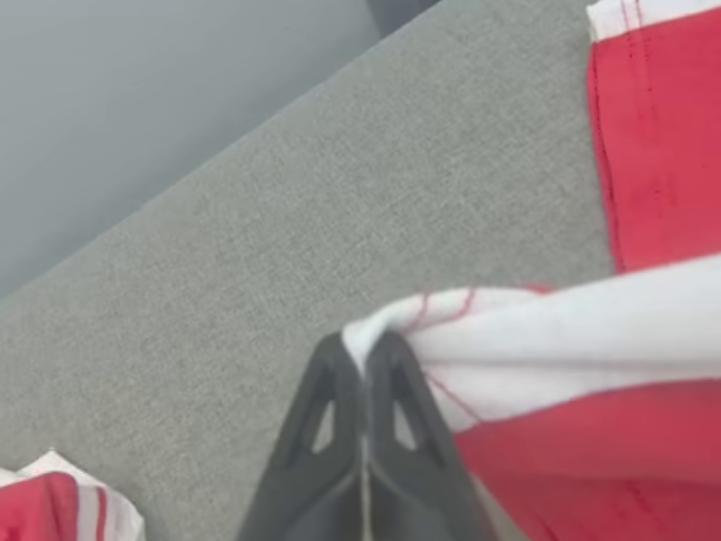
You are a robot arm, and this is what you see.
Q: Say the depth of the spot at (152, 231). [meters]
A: 0.31 m
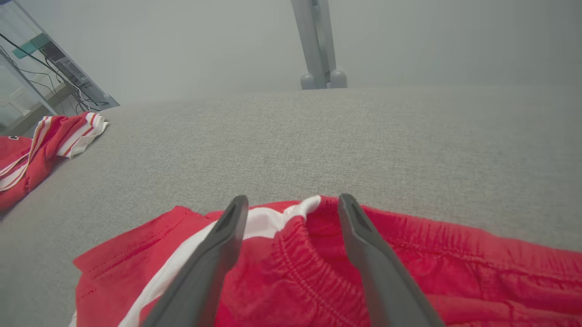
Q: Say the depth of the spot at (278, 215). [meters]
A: 0.12 m
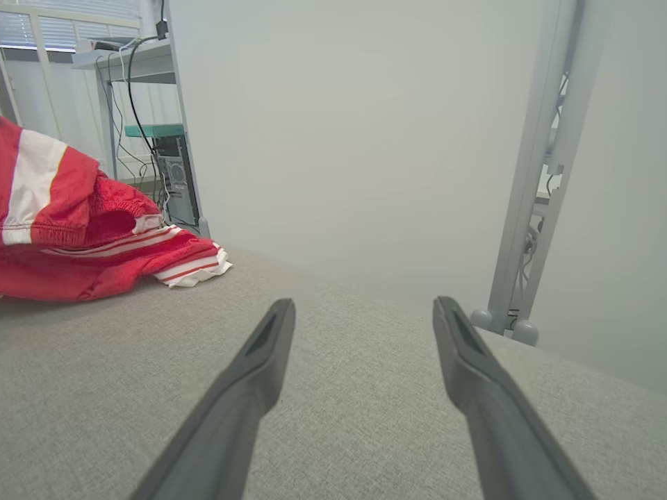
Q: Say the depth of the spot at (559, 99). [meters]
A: 0.45 m
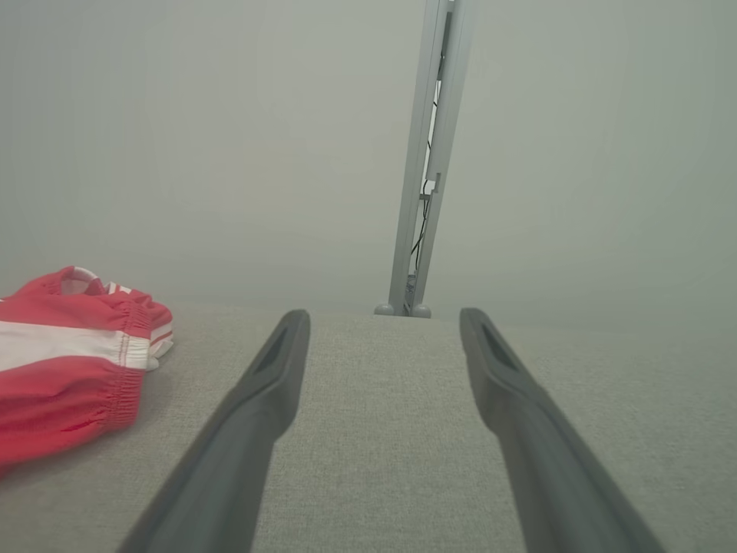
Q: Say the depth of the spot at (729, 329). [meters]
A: 0.76 m
